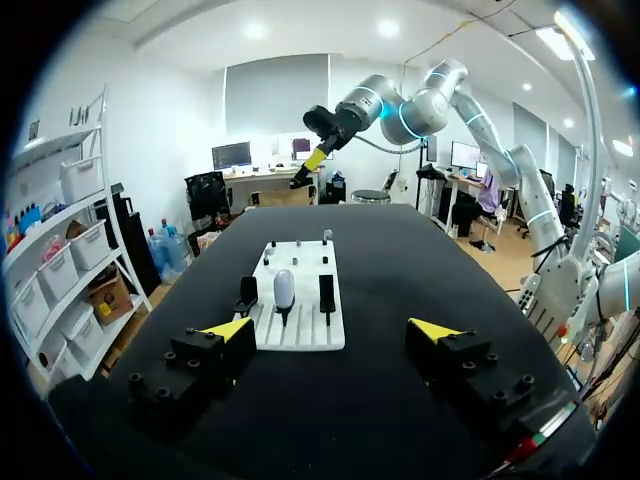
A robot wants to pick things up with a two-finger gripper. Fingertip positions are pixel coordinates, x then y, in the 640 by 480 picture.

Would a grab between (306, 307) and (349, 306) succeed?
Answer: Yes

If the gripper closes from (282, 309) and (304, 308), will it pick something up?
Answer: No

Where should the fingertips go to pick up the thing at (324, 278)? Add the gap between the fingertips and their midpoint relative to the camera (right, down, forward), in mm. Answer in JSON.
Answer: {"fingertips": [[313, 305], [341, 304]], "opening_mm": 41, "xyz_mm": [-3, 86, 292]}

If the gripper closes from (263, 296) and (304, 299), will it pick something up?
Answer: Yes

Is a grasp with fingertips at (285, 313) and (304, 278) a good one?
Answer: No

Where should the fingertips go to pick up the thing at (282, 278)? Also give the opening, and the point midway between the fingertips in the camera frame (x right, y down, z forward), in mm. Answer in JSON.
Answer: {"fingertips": [[269, 295], [299, 296]], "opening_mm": 43, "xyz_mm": [-62, 71, 276]}

